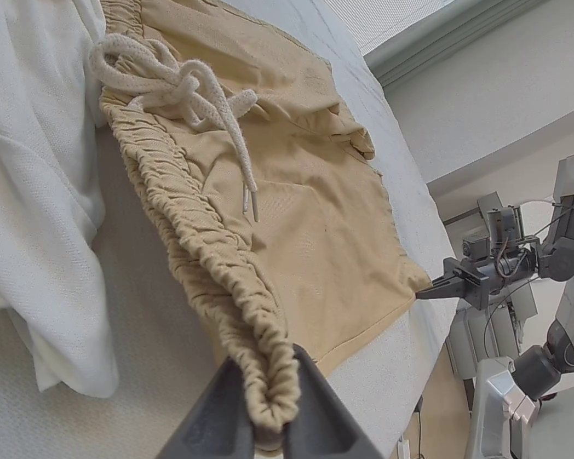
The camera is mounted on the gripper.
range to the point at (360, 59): 1.077 meters.
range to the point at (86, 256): 0.084 meters.
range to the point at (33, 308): 0.064 meters.
